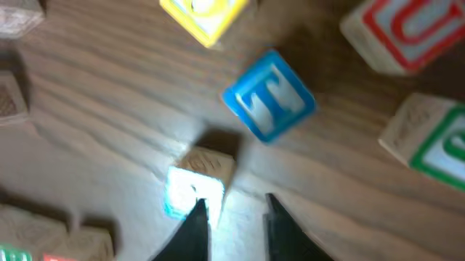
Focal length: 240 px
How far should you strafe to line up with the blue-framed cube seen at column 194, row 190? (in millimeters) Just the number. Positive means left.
+18
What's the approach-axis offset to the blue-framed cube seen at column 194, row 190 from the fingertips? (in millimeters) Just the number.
25
